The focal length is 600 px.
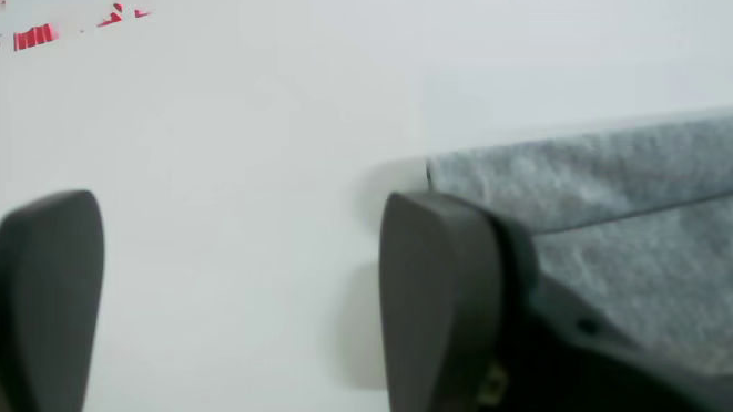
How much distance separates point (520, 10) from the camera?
24.1 centimetres

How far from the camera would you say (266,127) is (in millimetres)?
256

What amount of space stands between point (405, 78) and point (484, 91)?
0.098 feet

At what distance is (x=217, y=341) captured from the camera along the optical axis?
10.35 inches

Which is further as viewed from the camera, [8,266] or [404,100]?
[404,100]

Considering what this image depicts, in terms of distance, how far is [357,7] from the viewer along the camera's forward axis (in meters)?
0.250

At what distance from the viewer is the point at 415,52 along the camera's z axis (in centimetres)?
24.7

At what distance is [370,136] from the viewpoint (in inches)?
9.86

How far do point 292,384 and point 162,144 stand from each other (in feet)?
0.401

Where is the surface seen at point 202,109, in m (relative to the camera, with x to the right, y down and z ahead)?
(-0.072, -0.042, 0.260)

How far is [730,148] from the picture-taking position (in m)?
0.231

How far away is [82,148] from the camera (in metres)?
0.268

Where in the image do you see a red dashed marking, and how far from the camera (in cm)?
[33, 33], 26.9 cm

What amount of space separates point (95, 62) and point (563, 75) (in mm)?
195

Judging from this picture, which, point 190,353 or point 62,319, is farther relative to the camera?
point 190,353

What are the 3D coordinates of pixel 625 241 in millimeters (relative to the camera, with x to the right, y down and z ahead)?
(92, 14, 239)

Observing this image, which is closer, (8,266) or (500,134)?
(8,266)

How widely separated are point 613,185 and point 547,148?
2.6cm
